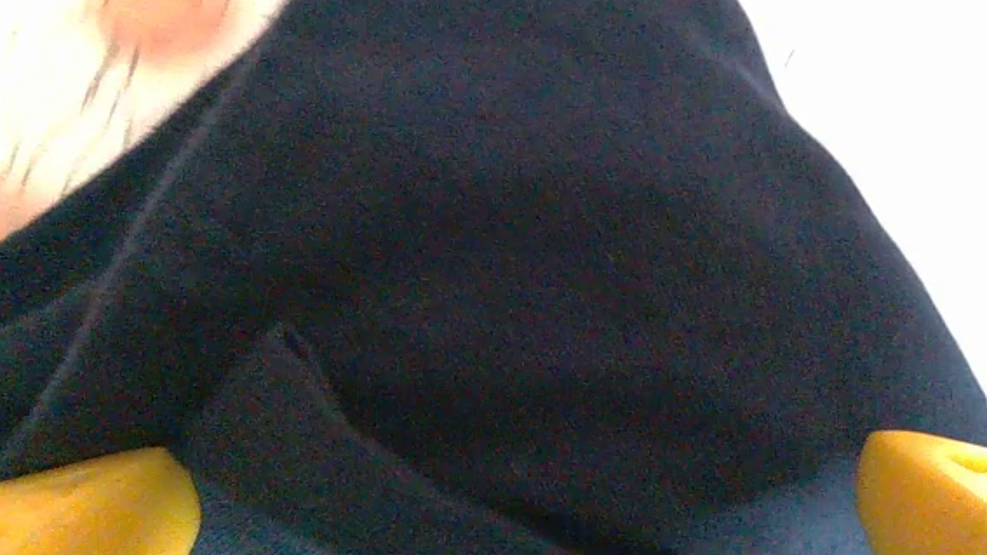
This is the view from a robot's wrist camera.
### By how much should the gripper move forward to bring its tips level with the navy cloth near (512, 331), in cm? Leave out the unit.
1.4

